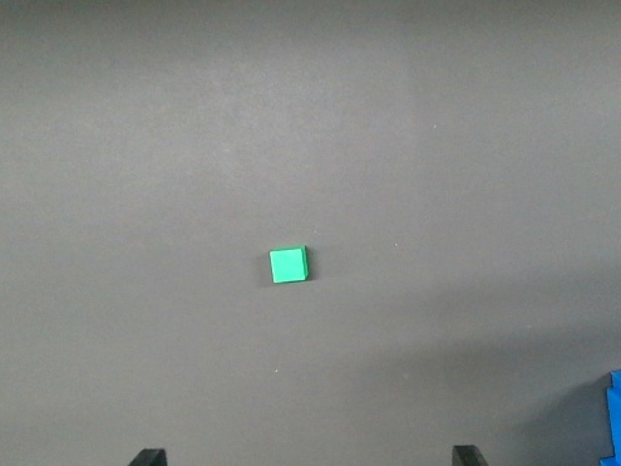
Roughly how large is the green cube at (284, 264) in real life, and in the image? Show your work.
Real size ≈ 4.1 cm
Edge pixels: (272, 266), (307, 263)
Size in pixels = √((307 - 272)² + (266 - 263)²) = 35 px
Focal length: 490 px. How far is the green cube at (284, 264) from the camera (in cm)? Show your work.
Depth = focal length · real size / size in pixels = 490 · 4.1 / 35 = 57.4 cm
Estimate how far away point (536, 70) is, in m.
0.52
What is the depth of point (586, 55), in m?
0.52
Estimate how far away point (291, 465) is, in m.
0.62
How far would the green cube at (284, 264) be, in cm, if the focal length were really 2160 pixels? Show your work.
Depth = focal length · real size / size in pixels = 2160 · 4.1 / 35 = 253.0 cm
